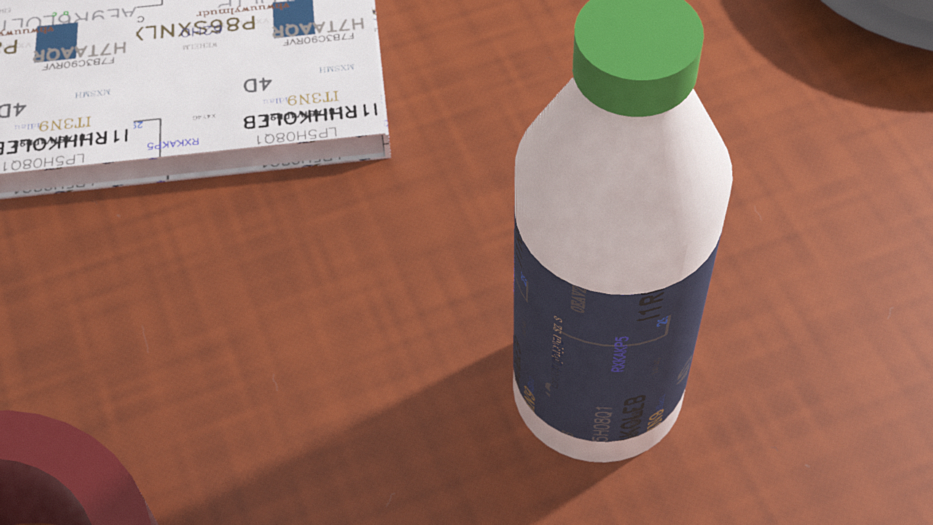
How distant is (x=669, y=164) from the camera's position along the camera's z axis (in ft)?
1.087

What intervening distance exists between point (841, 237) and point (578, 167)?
18.9 cm

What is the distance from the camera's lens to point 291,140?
0.502 m

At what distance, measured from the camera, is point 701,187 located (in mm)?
341

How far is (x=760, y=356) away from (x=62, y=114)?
27.2cm

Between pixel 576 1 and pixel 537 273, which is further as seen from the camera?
pixel 576 1

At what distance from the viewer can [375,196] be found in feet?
1.657

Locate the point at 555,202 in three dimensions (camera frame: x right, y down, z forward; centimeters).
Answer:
(2.2, -1.5, 34.4)

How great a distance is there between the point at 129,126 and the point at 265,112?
0.051 metres

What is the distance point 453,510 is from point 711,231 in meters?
0.139

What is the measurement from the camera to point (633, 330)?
1.225ft

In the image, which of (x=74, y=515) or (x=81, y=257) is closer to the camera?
(x=74, y=515)

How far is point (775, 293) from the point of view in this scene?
47.7 cm

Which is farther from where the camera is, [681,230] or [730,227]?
[730,227]

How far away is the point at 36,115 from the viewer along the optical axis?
511 mm

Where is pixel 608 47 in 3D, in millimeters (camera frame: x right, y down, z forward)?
(33, -50, 313)

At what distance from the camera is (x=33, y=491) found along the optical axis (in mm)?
414
